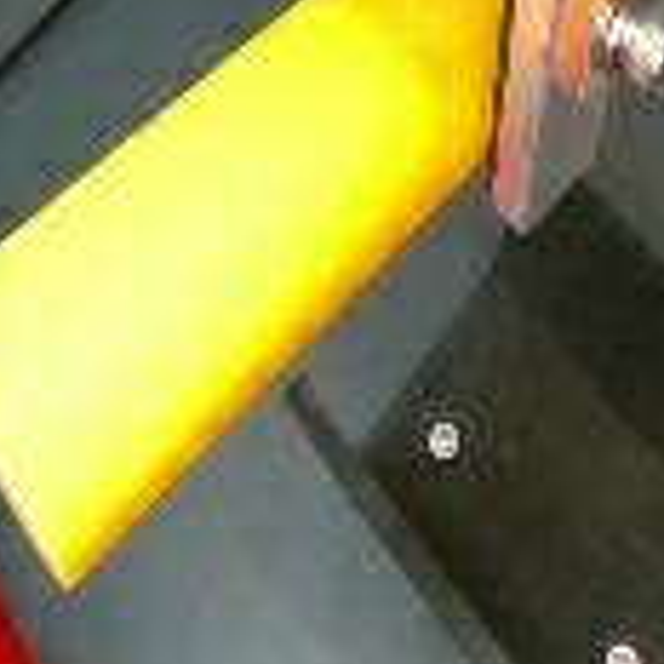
How far from the camera would you say the spot at pixel (586,329) is? Use a full sentence. The spot at pixel (586,329) lies at roughly 29.2 cm from the camera.
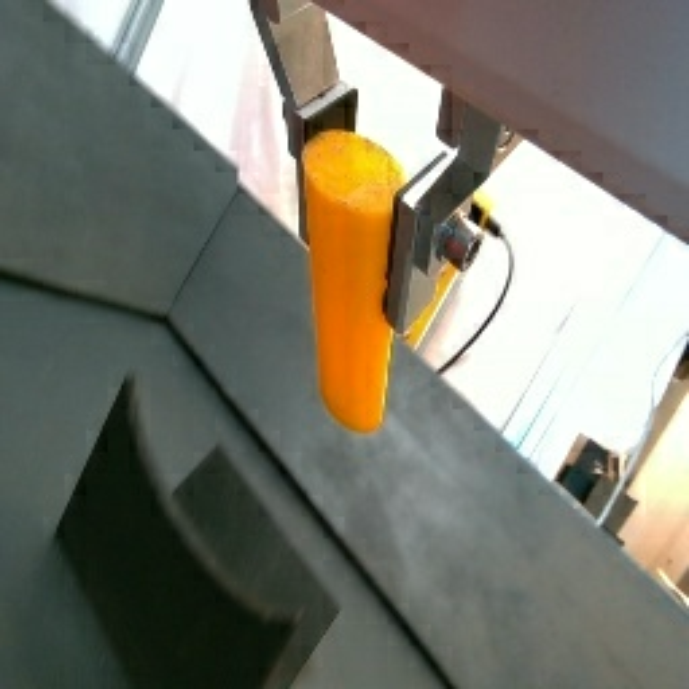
How far from the camera would you say the spot at pixel (52,555) is? Use a full sentence. The spot at pixel (52,555) lies at roughly 20.4 cm from the camera.
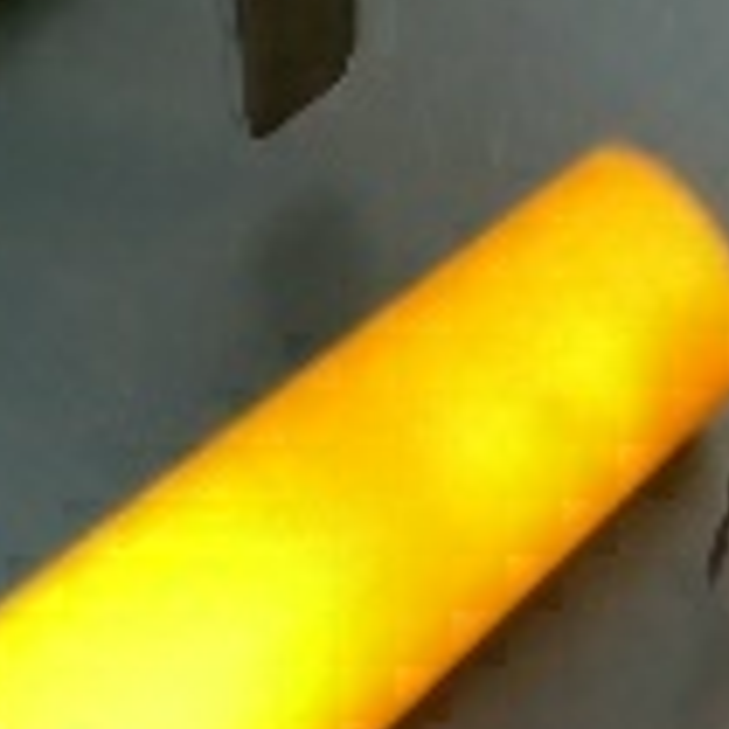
How far from the camera would you say the spot at pixel (579,420) is? Use a full sentence. The spot at pixel (579,420) lies at roughly 12.9 cm from the camera.
